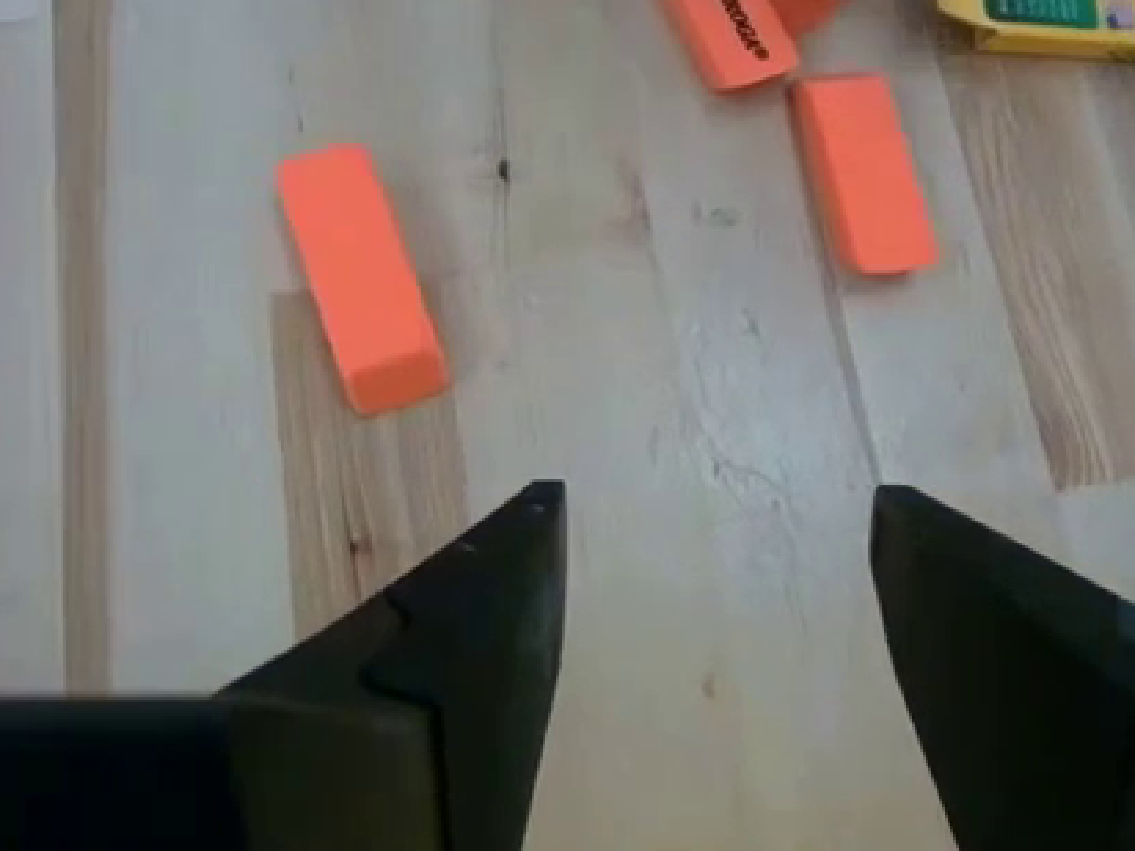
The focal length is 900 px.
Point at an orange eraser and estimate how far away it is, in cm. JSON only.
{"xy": [376, 320], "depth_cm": 19.0}
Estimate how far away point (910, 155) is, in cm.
23.4
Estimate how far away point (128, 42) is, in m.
0.210
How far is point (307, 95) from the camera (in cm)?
21.3
